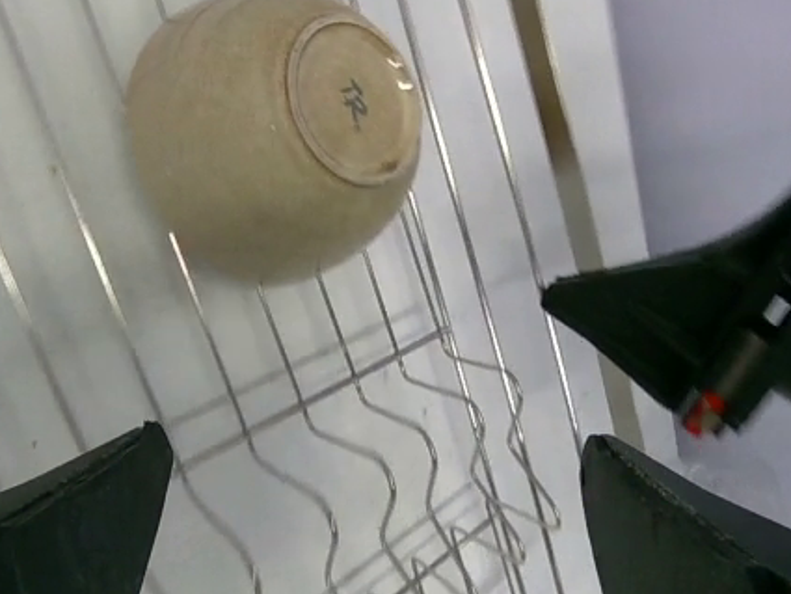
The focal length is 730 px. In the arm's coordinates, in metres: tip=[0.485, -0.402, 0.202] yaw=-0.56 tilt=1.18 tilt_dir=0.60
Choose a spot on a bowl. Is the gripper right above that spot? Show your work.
Bowl: at (274, 108)
Spot straight below the gripper: (75, 447)
Offset right in the picture ≈ 0.018 m
Offset up in the picture ≈ 0.103 m
Picture right, in the arm's axes = (cos(yaw), sin(yaw)) = (cos(-0.56), sin(-0.56)) = (0.847, -0.531)
Picture up, in the arm's axes = (-sin(yaw), cos(yaw)) = (0.531, 0.847)
Move = offset right * picture right + offset up * picture up = 0.018 * (0.847, -0.531) + 0.103 * (0.531, 0.847) = (0.070, 0.078) m
Target = tip + move = (0.485, -0.402) + (0.070, 0.078) = (0.555, -0.324) m
Length of the move = sqrt(0.070^2 + 0.078^2) = 0.105 m
Lined up (within 0.02 m)? 0.105 >= 0.02, so no
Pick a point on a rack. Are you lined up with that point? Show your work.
Rack: at (356, 552)
Spot straight below the gripper: (75, 447)
Offset right in the picture ≈ 0.140 m
Offset up in the picture ≈ -0.049 m
Picture right, in the arm's axes = (cos(yaw), sin(yaw)) = (cos(-0.56), sin(-0.56)) = (0.847, -0.531)
Picture up, in the arm's axes = (-sin(yaw), cos(yaw)) = (0.531, 0.847)
Move = offset right * picture right + offset up * picture up = 0.140 * (0.847, -0.531) + (-0.049) * (0.531, 0.847) = (0.093, -0.116) m
Target = tip + move = (0.485, -0.402) + (0.093, -0.116) = (0.578, -0.518) m
Length of the move = sqrt(0.093^2 + (-0.116)^2) = 0.149 m
Lined up (within 0.02 m)? 0.149 >= 0.02, so no
